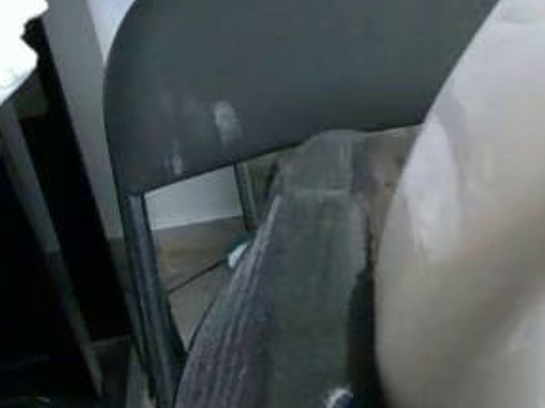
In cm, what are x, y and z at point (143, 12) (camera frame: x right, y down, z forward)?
(-10.4, -15.7, 63.7)

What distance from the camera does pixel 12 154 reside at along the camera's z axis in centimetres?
87.2

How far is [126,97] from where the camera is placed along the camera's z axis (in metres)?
0.64

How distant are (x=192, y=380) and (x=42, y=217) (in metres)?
0.91

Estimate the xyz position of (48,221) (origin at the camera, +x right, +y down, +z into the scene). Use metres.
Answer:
(-0.260, 0.019, 0.948)

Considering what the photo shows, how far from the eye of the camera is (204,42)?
2.088 ft

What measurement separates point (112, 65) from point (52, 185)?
390 millimetres

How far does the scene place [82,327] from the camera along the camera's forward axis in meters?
1.00

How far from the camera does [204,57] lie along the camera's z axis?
63.7 centimetres

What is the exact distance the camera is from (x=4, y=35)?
28.18 inches

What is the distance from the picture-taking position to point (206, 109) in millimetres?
639

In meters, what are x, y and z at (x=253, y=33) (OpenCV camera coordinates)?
(-0.015, -0.143, 0.640)

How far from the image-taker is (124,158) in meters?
0.64

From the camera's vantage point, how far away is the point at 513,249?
6.0cm
